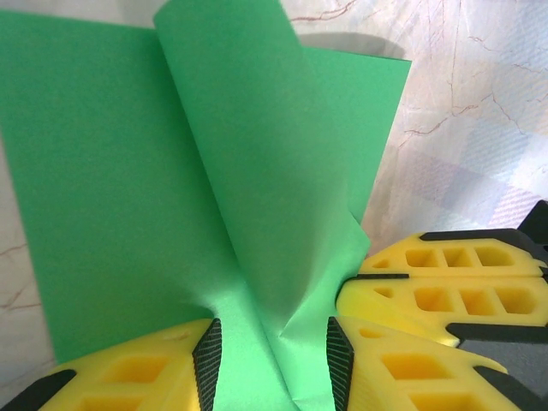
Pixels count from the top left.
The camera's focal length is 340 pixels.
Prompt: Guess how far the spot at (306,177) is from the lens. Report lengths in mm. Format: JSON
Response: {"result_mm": 73}

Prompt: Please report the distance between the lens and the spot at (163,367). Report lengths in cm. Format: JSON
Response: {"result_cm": 6.7}

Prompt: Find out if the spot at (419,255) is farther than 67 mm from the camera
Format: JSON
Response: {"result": true}

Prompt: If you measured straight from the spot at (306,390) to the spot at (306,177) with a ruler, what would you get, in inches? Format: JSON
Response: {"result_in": 4.1}

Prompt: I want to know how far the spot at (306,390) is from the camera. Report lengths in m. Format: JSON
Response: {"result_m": 0.137}

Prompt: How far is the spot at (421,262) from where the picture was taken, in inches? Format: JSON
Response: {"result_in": 5.0}

